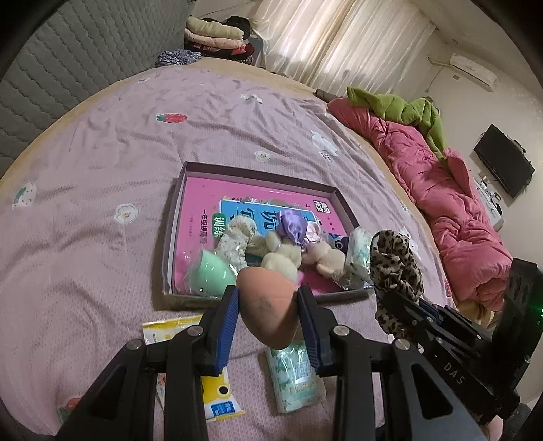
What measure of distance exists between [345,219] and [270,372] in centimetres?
29.8

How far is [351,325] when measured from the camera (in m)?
0.258

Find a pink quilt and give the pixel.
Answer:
(451, 189)

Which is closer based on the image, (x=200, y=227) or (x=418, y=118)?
(x=200, y=227)

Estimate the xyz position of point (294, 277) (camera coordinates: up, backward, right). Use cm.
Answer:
(-4.4, -22.2, 2.7)

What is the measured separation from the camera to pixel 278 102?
70.3 centimetres

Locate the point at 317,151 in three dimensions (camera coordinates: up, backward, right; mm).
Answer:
(240, -539, 136)

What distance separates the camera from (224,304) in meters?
0.100

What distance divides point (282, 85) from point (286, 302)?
53.00 inches

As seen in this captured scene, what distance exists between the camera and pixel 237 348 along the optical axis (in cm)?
19.4

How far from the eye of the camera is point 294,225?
0.232 metres

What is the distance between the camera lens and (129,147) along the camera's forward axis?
0.297m

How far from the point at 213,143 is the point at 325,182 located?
0.855 ft

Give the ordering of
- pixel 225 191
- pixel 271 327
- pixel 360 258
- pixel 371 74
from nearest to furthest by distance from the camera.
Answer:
pixel 271 327, pixel 360 258, pixel 225 191, pixel 371 74

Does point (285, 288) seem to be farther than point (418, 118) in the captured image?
No

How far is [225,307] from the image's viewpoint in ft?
0.315

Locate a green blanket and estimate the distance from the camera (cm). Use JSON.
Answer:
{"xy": [400, 105], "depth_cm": 77.4}

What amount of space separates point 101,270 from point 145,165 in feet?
0.643

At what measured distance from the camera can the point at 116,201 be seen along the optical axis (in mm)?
233
